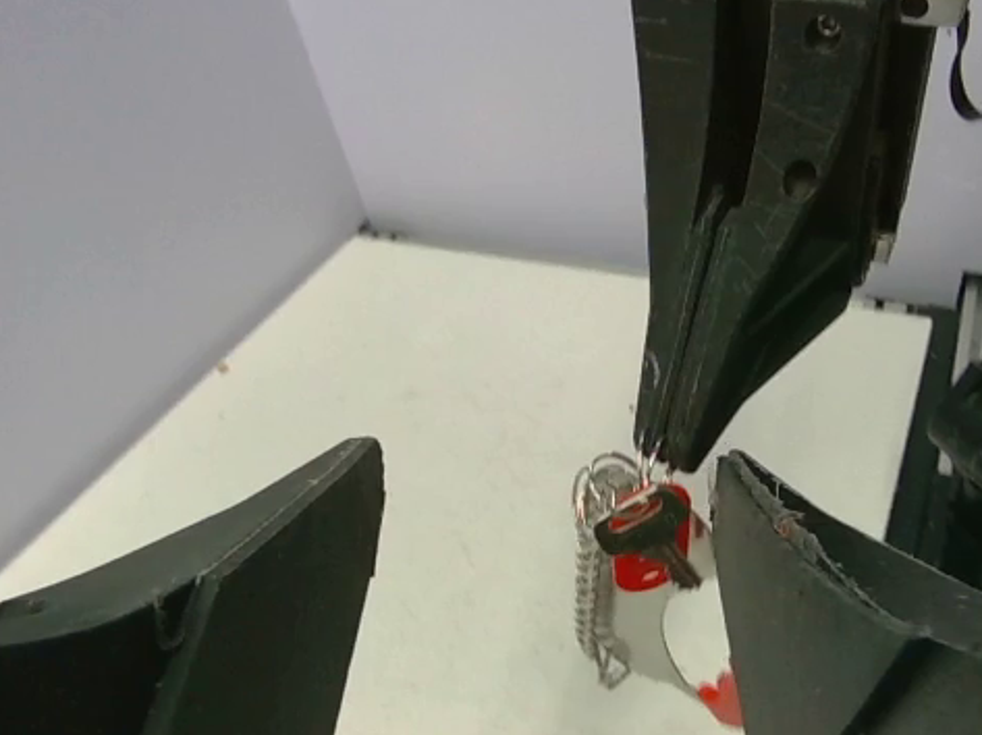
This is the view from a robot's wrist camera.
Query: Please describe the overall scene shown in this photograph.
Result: A black gripper reaches down from the upper right and holds a ring with a key and other attachments above a pale work surface. The dark jaws of another gripper frame the lower part of the view. Plain light grey panels enclose the surface in the background.
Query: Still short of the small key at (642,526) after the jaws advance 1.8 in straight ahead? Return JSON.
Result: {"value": false}
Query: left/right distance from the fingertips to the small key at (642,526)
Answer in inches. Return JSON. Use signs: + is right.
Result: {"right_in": 1}
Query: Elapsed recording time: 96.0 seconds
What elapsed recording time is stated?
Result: The stated elapsed recording time is 96.0 seconds.
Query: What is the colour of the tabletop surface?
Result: White
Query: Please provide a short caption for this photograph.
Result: Robot gripper holding a bunch of keys
